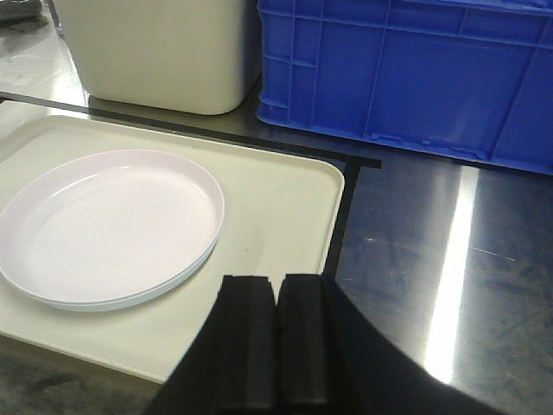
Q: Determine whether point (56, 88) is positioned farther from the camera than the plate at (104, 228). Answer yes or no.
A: Yes.
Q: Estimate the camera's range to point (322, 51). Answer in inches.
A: 17.8
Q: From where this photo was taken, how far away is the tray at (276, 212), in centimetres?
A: 40.0
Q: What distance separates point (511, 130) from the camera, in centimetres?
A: 43.9
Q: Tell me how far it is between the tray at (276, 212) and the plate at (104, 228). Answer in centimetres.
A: 15.2
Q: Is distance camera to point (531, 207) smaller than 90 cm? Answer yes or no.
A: Yes.
